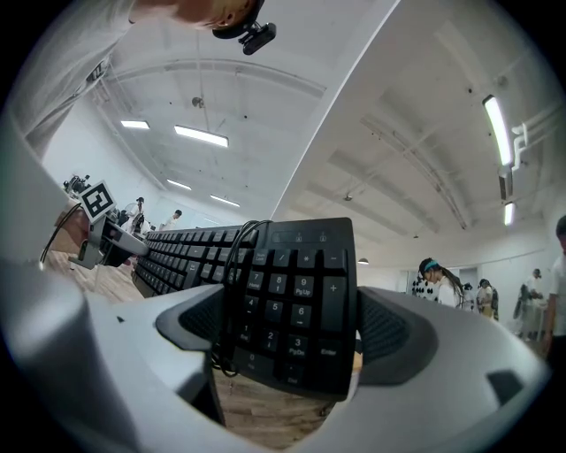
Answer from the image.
- the spot at (356,220) depth value: 4.71 metres
- nearest to cam (the spot at (254,300)|the spot at (355,188)): the spot at (254,300)
- farther from camera (the spot at (215,128) vs the spot at (290,217)): the spot at (290,217)
- depth of the spot at (203,198): 5.61 metres
- the spot at (308,130) to the spot at (203,198) dist: 5.51 metres
